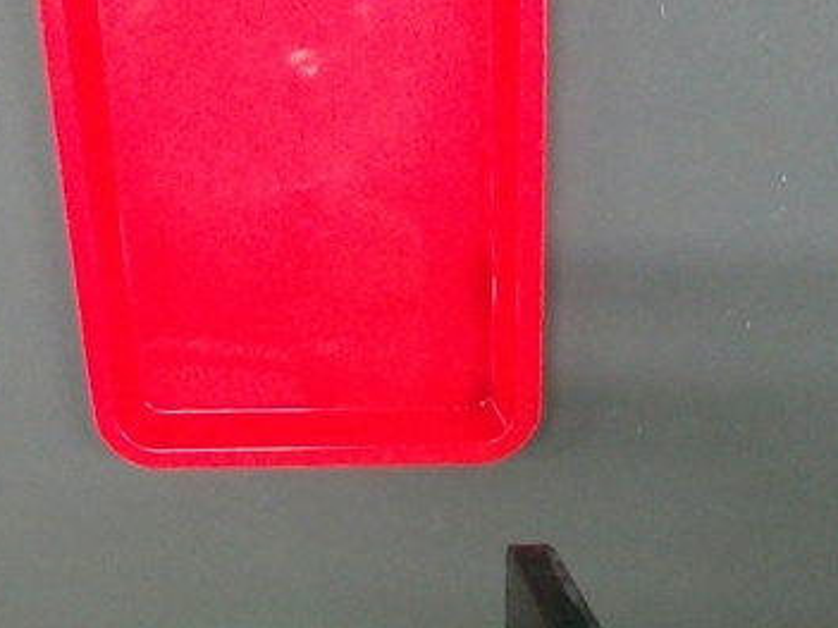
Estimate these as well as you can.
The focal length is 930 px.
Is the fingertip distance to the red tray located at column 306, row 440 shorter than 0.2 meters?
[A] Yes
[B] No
B
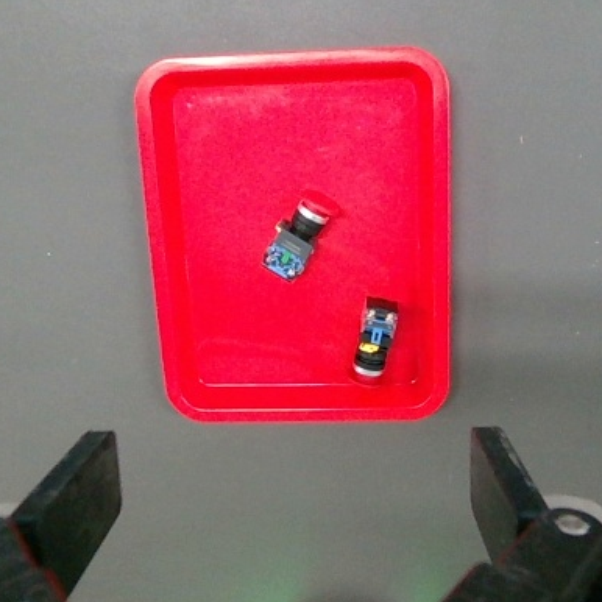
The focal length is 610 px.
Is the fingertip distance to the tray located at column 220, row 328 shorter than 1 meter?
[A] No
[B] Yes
B
